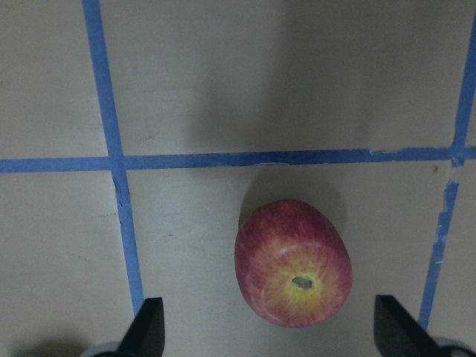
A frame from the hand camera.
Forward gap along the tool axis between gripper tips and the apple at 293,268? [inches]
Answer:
1.6 inches
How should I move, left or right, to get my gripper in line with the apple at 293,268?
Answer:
right
